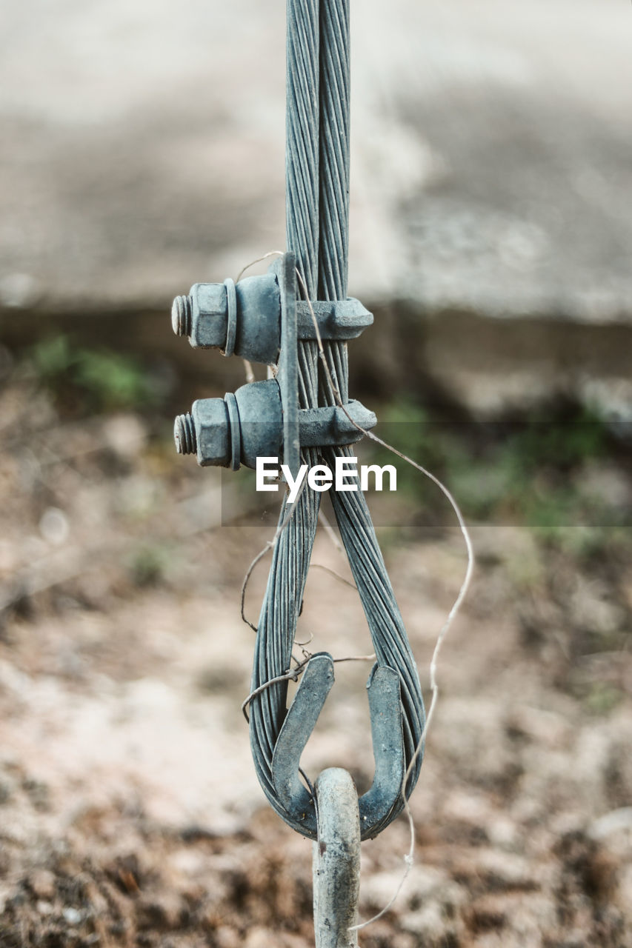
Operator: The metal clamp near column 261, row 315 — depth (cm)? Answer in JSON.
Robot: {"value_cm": 33.8}
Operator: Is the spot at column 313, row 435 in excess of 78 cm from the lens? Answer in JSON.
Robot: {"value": false}
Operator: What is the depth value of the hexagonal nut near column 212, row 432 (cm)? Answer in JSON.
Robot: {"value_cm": 33.7}
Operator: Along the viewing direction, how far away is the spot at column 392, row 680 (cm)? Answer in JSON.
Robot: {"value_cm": 34.3}
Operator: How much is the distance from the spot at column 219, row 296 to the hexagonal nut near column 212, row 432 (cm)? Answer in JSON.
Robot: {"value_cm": 4.2}
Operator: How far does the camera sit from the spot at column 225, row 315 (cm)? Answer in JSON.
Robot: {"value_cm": 33.9}
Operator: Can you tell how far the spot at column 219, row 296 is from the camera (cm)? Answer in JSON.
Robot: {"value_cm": 33.9}
